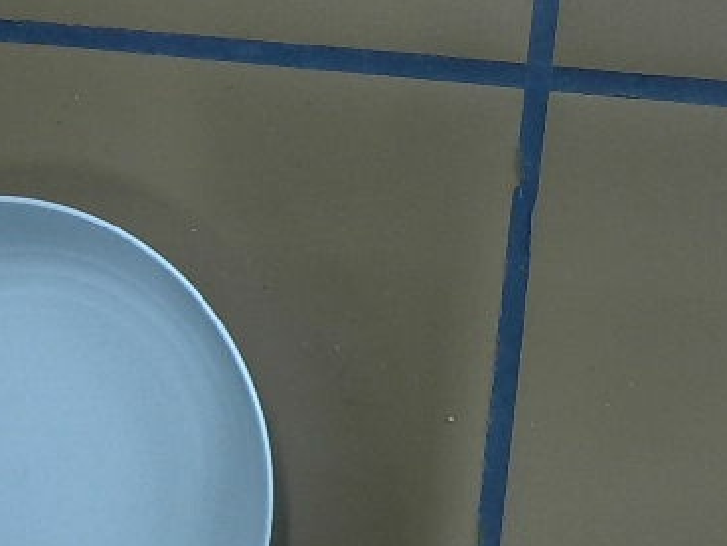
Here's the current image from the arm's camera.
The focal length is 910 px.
What's the depth to point x=496, y=72? Give it in m. Return JSON.
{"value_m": 0.37}
What's the camera depth reading for the blue plate seen at x=26, y=452? Give it in m. Return JSON.
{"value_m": 0.41}
What distance is point x=484, y=525 from the camera at? Give it in m. Return JSON.
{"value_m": 0.38}
Checking: how far is point x=593, y=248 from my camera right now? Give it in m. Return JSON.
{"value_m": 0.36}
Point x=242, y=452 — depth? Give it in m. Return JSON.
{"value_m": 0.38}
Point x=275, y=361 from the blue plate seen at x=26, y=452, distance? Give it in m. Return JSON.
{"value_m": 0.11}
In the actual world, point x=593, y=248 is how far from point x=496, y=72? Give it in m. Return JSON.
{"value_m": 0.08}
